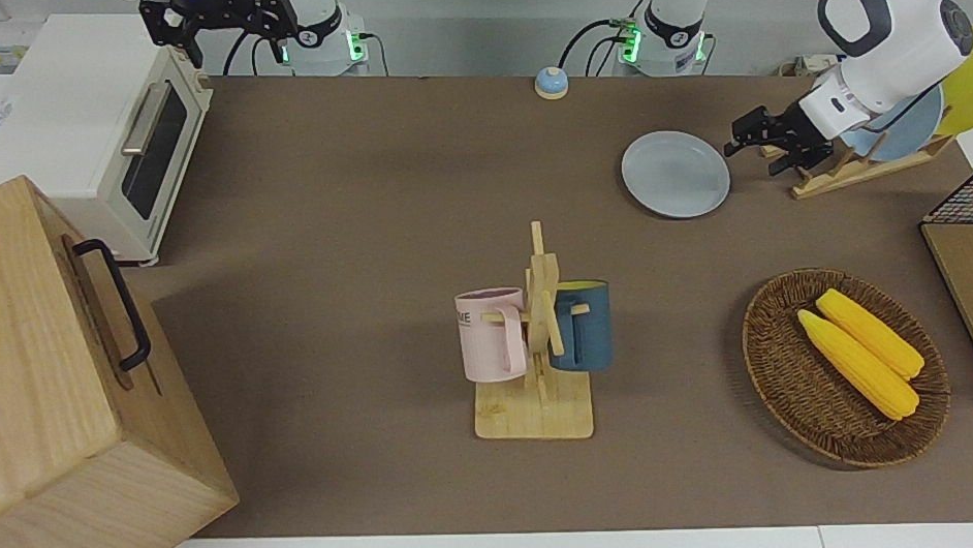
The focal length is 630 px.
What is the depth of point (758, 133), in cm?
95.6
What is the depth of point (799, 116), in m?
0.895
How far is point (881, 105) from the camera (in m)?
0.820
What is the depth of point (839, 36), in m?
0.813
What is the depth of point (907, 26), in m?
0.760
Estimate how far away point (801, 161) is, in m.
0.994
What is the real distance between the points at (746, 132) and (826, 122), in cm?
13.4
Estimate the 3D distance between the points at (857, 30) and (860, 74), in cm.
5.8
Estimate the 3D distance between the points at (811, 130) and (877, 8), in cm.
18.2
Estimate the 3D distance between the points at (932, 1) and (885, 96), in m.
0.121
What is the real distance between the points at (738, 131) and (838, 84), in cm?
15.4
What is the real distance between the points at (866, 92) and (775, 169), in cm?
22.9
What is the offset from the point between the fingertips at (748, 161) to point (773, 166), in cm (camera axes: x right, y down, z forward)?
4.3, 0.8, 0.6
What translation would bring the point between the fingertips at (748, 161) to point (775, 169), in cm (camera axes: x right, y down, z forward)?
4.4, 1.2, 0.0
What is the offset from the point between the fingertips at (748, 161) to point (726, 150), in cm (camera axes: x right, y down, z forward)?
-4.5, -1.6, -2.9
